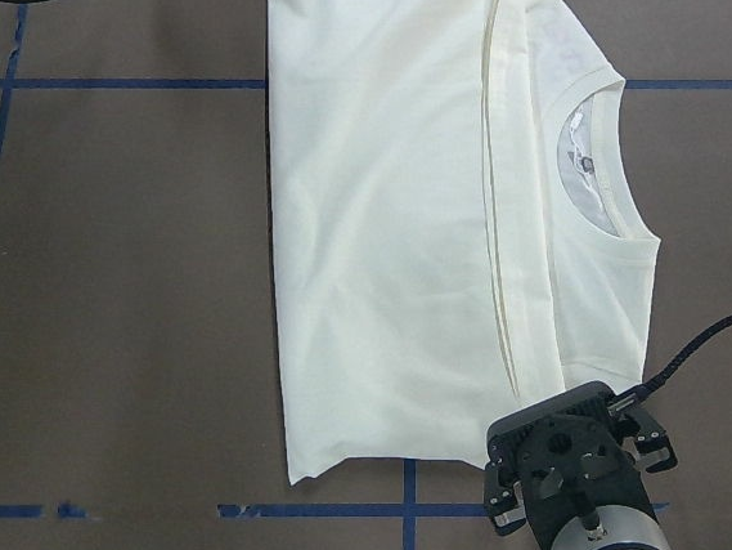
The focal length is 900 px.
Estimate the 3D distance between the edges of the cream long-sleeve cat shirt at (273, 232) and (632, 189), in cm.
34.0
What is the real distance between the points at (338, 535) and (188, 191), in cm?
34.3
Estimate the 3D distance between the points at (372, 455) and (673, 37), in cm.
51.1
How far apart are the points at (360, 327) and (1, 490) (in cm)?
32.9
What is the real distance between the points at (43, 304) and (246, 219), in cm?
19.6
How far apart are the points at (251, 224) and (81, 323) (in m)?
0.174
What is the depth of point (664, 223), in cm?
85.1
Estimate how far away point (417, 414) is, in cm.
75.4
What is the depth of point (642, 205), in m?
0.855
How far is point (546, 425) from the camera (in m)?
0.555
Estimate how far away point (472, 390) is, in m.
0.771
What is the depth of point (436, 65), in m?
0.895
